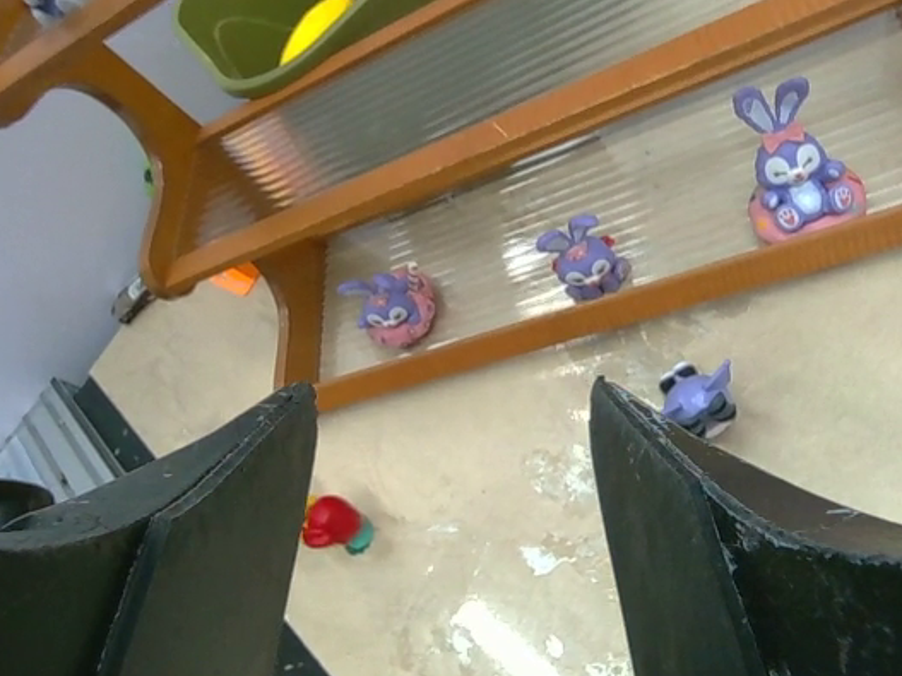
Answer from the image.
remaining stroke from fingertips to the dark blue toy @ 699,396 = 114mm.
the dark blue toy @ 699,396 horizontal side vs hand = Right.
